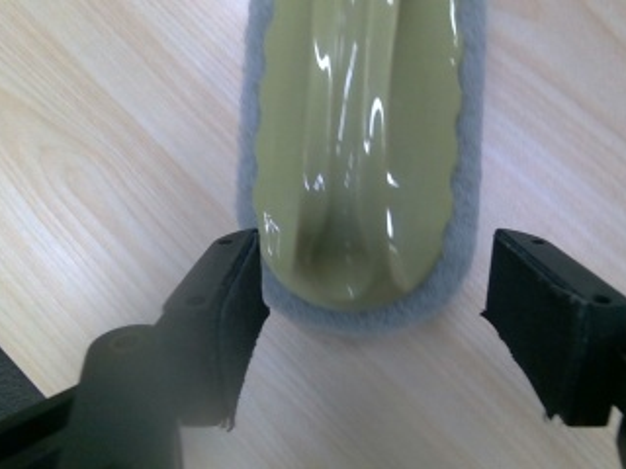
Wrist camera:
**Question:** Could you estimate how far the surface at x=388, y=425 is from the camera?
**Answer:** Approximately 16.0 cm

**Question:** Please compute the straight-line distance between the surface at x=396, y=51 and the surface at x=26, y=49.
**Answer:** Approximately 15.7 cm

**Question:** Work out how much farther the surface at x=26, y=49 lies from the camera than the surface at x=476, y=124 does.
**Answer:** Approximately 2.7 cm

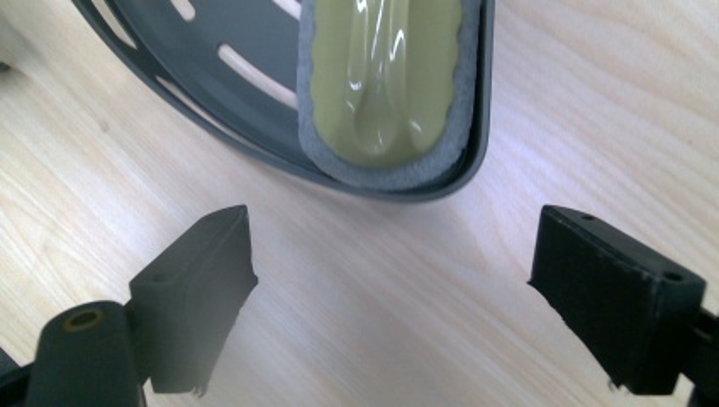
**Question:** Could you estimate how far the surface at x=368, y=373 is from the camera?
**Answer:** Approximately 20.3 cm

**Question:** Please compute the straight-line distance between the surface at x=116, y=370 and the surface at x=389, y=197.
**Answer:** Approximately 12.8 cm

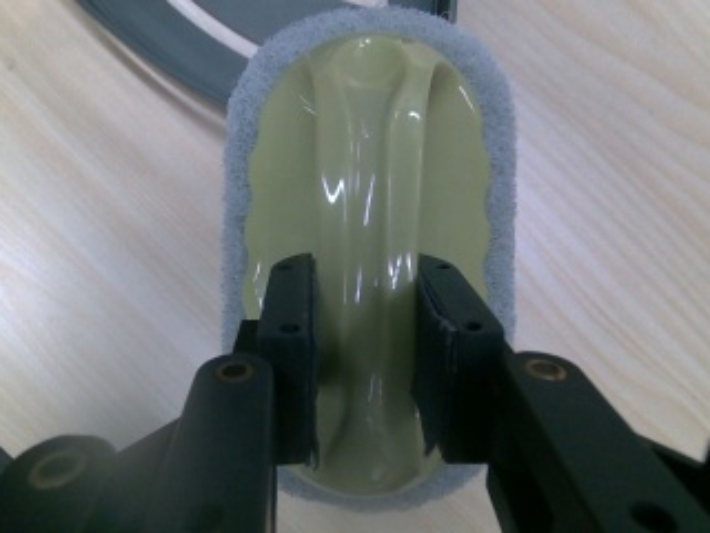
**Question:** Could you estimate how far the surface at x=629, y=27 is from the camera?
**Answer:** Approximately 23.0 cm

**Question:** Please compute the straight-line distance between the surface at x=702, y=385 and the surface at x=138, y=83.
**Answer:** Approximately 31.4 cm

